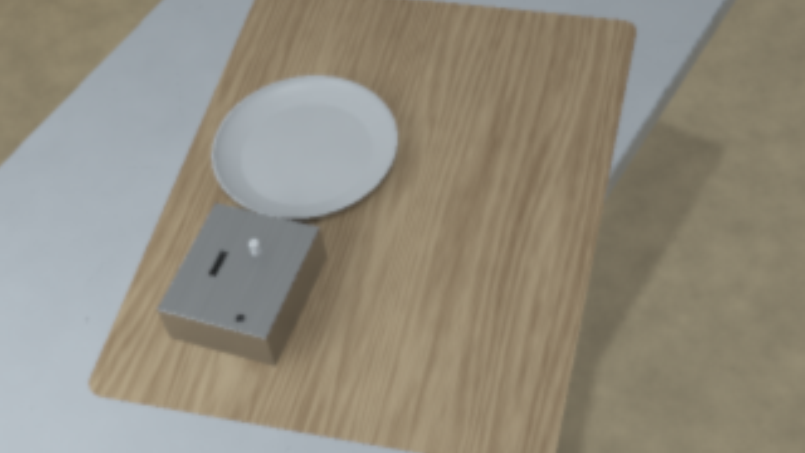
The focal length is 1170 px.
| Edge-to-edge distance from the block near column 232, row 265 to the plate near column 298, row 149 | 1.9 cm |
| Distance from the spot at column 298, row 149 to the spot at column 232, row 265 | 16.6 cm |
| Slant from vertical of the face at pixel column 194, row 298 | 90 degrees |
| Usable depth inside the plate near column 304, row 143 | 1.2 cm |
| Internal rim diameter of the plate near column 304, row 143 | 16.3 cm |
